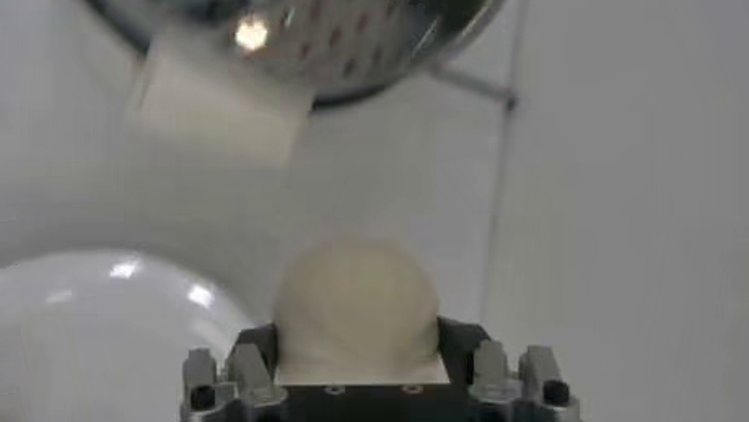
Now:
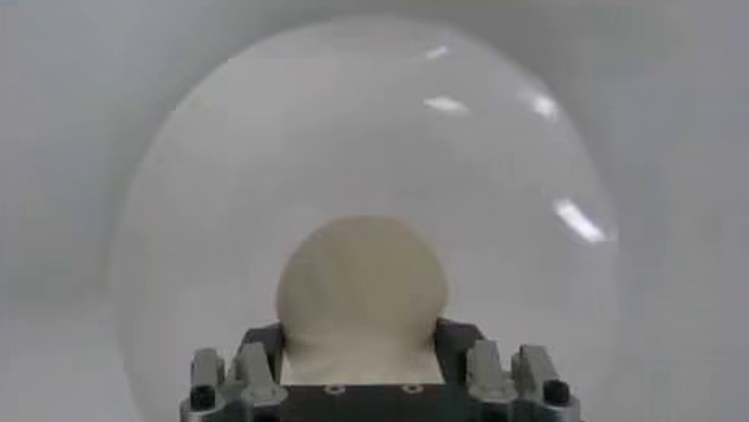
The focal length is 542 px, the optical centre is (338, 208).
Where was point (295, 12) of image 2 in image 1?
[57, 226]
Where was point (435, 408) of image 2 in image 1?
on the gripper
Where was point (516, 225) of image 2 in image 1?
hidden
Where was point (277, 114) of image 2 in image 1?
[20, 313]
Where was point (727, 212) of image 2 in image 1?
hidden
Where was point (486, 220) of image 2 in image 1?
hidden
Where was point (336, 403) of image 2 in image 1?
on the gripper
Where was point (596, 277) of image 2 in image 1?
out of view
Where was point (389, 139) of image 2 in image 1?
[119, 337]
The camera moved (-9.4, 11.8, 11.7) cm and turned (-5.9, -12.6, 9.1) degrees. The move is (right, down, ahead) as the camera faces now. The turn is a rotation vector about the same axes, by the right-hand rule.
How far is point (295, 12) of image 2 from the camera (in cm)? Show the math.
In image 1: (57, 226)
Lens distortion: small
With the camera's turn undone = (57, 226) rotated by (5.9, 12.6, -9.1) degrees = (196, 203)
Parallax in y = 203 - 12 = 191 px
Pixels from centre = 203 - 208 = -5 px
Depth = (focal length * move down - pixels from centre * move ahead) / parallax = (542 * 11.8 - (-5) * 11.7) / 191 = (6395.6 - (-58.5)) / 191 = 6454.1 / 191 = 33.8 cm
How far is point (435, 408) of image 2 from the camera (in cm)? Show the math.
In image 1: it moves with the camera, so can't triangulate
Depth: about 15.5 cm
